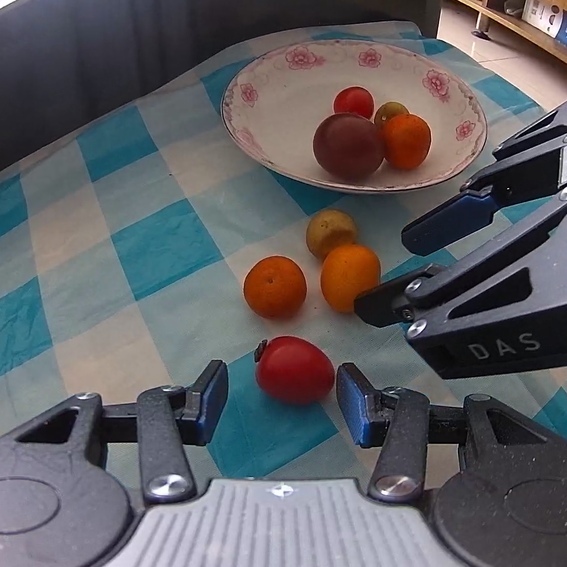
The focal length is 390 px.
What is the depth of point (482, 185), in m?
0.145
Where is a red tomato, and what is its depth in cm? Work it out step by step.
Location: (293, 370)
Edge pixels: (294, 337), (294, 404)
Size in pixels = 404 − 337 = 67 px
Physical size ≈ 2.9 cm
Distance = focal length × physical size / size in pixels = 390 × 2.9 / 67 = 16.9 cm
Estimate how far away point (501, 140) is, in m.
0.258
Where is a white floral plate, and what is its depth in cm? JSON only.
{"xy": [279, 99], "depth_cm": 27.5}
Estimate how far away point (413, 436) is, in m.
0.078
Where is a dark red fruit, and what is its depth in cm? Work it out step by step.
Location: (348, 145)
Edge pixels: (315, 132), (382, 161)
Size in pixels = √((382 − 315)² + (161 − 132)²) = 73 px
Physical size ≈ 4.2 cm
Distance = focal length × physical size / size in pixels = 390 × 4.2 / 73 = 22.4 cm
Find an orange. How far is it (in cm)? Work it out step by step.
Location: (351, 269)
Edge pixels: (325, 298), (371, 250)
Size in pixels = √((371 − 325)² + (298 − 250)²) = 66 px
Physical size ≈ 3.3 cm
Distance = focal length × physical size / size in pixels = 390 × 3.3 / 66 = 19.5 cm
